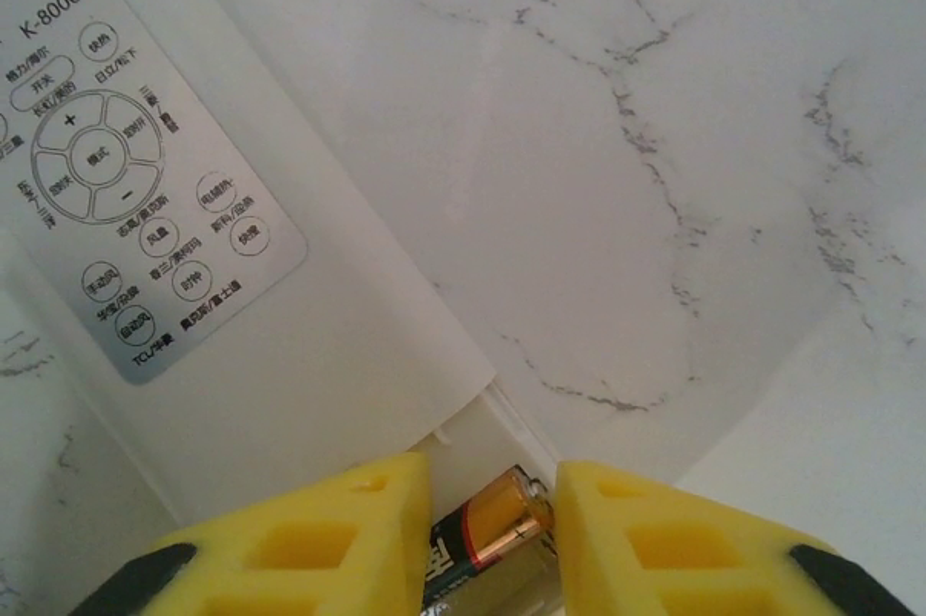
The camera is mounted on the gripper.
Of the two candidates, the grey label located at (146, 173) and the remote control located at (339, 388), the one nearest the TCP is the remote control.
The straight-line distance between the gripper tips and the battery located at (479, 532) is 0.7 centimetres.
